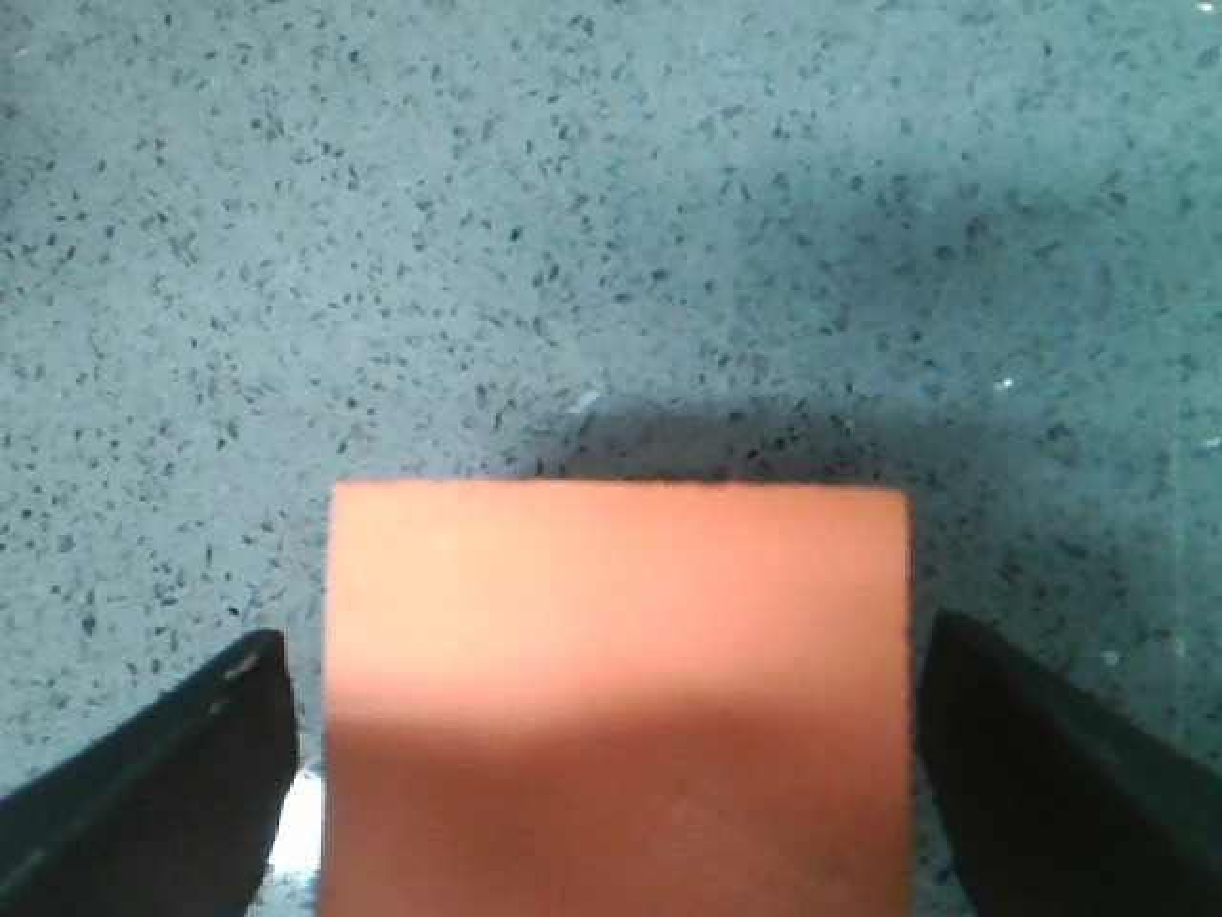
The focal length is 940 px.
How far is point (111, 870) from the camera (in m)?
0.07
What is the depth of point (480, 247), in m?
0.17
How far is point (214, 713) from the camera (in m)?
0.09
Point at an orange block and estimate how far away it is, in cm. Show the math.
Position in the image: (617, 698)
Endpoints: (325, 699), (907, 699)
Apparent size = 907 - 325 = 582 px
True size ≈ 5.8 cm
Distance from the camera = focal length · true size / apparent size = 940 · 5.8 / 582 = 9.4 cm
